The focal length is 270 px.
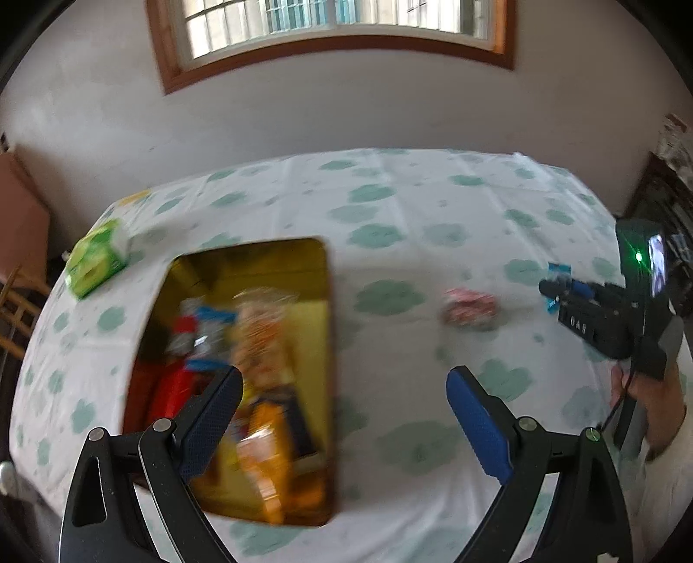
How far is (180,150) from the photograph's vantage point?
97.0 cm

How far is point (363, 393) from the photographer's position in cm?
20.6

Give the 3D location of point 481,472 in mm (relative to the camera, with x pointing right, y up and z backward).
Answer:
(107, -139, -154)

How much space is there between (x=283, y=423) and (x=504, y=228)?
356 mm

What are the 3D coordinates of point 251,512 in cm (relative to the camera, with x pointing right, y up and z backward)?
(-7.2, -16.8, -14.6)

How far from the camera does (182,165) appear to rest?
1033mm

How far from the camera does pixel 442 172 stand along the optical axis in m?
0.416

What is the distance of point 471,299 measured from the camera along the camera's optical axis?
8.46 inches

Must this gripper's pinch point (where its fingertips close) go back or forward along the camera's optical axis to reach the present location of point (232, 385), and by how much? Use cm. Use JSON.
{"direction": "back", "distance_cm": 3.4}

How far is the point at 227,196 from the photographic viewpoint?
16.16 inches

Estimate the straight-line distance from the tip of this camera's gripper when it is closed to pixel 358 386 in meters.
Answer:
0.090

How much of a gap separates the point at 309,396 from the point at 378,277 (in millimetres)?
139

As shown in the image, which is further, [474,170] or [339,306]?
[474,170]

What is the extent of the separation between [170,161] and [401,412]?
4.720 ft

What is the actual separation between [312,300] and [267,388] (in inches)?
4.21

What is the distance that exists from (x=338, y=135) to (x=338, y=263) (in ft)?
3.169

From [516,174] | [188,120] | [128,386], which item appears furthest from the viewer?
[188,120]

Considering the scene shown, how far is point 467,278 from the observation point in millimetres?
270

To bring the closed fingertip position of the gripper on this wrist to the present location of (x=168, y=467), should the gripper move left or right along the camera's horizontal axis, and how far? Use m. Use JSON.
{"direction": "left", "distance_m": 0.046}

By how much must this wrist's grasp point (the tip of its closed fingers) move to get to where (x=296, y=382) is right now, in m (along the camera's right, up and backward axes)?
(-0.040, -0.039, -0.084)

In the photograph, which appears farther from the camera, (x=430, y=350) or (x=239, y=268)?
(x=239, y=268)

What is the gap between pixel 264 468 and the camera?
122 millimetres

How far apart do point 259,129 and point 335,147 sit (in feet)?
1.137

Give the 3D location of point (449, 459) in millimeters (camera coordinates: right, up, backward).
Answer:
(81, -127, -165)

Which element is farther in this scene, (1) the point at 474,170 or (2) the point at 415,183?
(1) the point at 474,170

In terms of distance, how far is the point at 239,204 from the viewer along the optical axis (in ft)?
1.275

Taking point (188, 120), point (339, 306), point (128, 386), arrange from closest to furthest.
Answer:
point (128, 386) → point (339, 306) → point (188, 120)
